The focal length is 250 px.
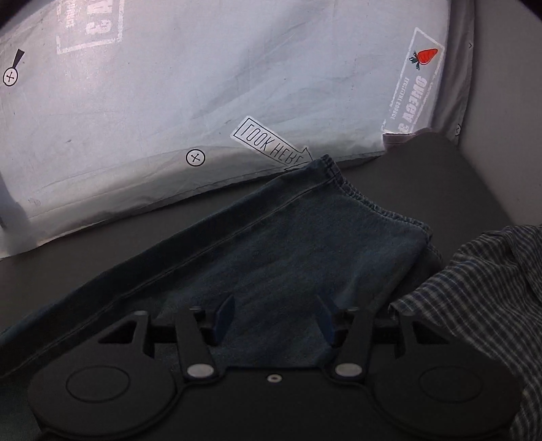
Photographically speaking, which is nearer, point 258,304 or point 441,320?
point 441,320

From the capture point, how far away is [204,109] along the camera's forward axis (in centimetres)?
30.6

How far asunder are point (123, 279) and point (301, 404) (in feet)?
0.759

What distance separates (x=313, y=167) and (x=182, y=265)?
0.714 feet

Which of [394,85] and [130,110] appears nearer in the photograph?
[130,110]

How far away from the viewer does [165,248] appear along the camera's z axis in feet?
0.806

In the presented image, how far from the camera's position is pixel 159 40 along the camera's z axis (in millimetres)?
202

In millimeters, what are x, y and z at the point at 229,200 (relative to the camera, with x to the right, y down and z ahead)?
(-67, -50, 354)

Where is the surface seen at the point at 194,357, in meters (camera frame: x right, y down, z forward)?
(-0.023, 0.034, 0.061)

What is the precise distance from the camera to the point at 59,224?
30.1 cm

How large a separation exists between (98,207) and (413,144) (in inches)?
21.55

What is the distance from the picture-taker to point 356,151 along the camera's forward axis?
1.366 ft

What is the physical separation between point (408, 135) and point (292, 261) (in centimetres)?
34.8

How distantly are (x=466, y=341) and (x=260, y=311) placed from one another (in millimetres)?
179

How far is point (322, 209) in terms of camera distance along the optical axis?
320mm

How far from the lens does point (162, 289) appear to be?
23.4 centimetres

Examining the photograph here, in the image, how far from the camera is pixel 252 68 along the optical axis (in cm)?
27.8

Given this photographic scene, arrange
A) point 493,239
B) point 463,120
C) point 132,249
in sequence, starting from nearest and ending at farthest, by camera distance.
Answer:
point 493,239 < point 132,249 < point 463,120

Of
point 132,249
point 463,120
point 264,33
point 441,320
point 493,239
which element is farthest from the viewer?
point 463,120

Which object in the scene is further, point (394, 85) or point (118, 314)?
point (394, 85)

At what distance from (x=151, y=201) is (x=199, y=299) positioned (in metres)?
0.196

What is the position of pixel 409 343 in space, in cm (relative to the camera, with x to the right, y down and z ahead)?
(4.1, 3.3, 6.5)

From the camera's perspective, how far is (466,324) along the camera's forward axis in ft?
0.492
